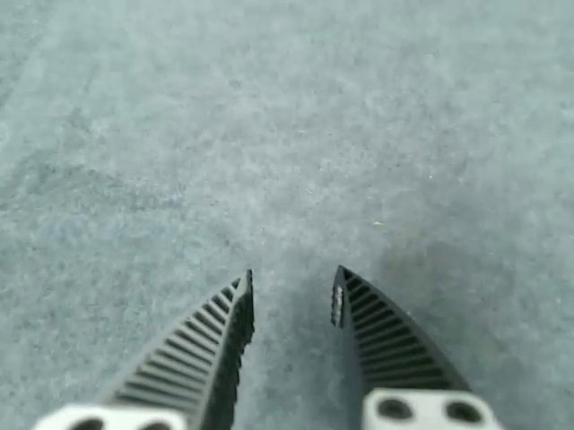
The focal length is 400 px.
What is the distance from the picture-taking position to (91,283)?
183 millimetres

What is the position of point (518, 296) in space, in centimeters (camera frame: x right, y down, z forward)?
(9.2, 3.1, 16.0)

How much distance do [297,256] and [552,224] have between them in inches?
4.28

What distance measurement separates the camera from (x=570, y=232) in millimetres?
169

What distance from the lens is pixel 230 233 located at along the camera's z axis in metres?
0.187

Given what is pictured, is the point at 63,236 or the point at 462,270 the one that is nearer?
the point at 462,270

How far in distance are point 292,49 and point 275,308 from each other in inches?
5.92

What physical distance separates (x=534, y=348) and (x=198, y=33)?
23.9cm

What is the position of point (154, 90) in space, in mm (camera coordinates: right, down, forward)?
(-75, -72, 232)

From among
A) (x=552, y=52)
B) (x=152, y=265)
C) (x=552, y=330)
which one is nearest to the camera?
(x=552, y=330)

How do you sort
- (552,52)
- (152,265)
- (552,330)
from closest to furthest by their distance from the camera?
1. (552,330)
2. (152,265)
3. (552,52)

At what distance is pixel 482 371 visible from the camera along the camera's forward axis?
150 millimetres

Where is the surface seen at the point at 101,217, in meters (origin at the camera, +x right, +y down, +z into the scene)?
(-0.090, 0.000, 0.198)

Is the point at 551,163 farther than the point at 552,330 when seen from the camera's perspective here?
Yes

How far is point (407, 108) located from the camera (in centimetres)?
20.7

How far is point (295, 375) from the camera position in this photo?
157mm

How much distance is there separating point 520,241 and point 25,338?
0.706 feet

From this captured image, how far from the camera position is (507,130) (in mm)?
194

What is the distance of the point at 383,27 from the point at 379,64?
0.029 meters

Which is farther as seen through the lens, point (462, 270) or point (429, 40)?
point (429, 40)

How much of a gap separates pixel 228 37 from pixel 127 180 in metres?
0.108

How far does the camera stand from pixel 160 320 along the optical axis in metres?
0.172

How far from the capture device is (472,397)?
0.073 meters
